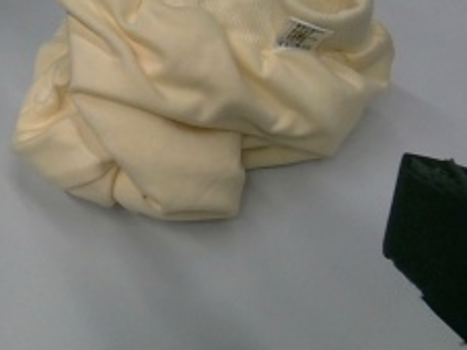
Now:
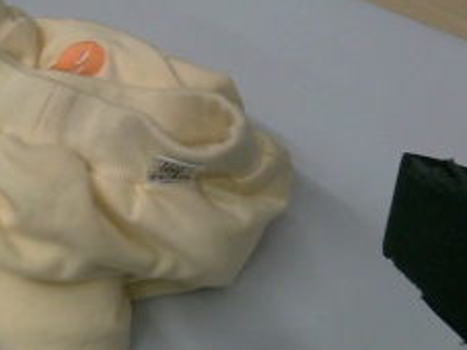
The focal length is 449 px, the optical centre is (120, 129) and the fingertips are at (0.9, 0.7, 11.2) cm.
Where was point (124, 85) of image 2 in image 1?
out of view
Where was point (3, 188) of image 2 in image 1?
[151, 40]
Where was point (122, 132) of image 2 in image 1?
[256, 1]
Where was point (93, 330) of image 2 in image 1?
[221, 171]
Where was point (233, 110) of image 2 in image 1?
out of view
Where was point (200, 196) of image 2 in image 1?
[320, 63]
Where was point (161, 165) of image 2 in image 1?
[292, 29]
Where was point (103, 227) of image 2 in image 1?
[241, 76]
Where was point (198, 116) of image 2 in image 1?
out of view
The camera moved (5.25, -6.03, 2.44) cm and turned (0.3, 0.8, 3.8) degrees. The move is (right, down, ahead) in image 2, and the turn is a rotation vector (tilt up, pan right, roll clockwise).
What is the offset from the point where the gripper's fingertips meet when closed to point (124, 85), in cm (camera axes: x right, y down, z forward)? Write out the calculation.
Match in image 1: out of view, so can't triangulate
Depth by eye ~ 19.2 cm
Right of the camera = (x - centre x) * depth / focal length = (124 - 120) * 19.2 / 449 = 0.2 cm
Down from the camera = (y - centre y) * depth / focal length = (85 - 129) * 19.2 / 449 = -1.9 cm
From the fingertips = (right, down, depth) - fingertips = (0.2, -1.9, 19.2) - (0.9, 0.7, 11.2) = (-0.7, -2.6, 8.0) cm
Is that point where the fingertips would close? no
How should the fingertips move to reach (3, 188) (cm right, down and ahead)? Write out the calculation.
Match in image 1: (151, 40)
Lens distortion: small
With the camera's turn undone = (151, 40) rotated by (-0.3, -0.8, -3.8) degrees = (139, 41)
Shift in y = 41 - 188 = -147 px
Pixels from centre = 41 - 129 = -88 px
Depth = (focal length * move down - pixels from centre * move ahead) / shift = (449 * (-6.03) - (-88) * 2.44) / (-147) = (-2707.47 - (-214.72)) / (-147) = -2492.75 / (-147) = 17.0 cm
Right of the camera = (x - centre x) * depth / focal length = (3 - 120) * 17.0 / 449 = -4.4 cm
Down from the camera = (y - centre y) * depth / focal length = (188 - 129) * 17.0 / 449 = 2.2 cm
From the fingertips = (right, down, depth) - fingertips = (-4.4, 2.2, 17.0) - (0.9, 0.7, 11.2) = (-5.3, 1.5, 5.8) cm
Is that point where the fingertips would close? no
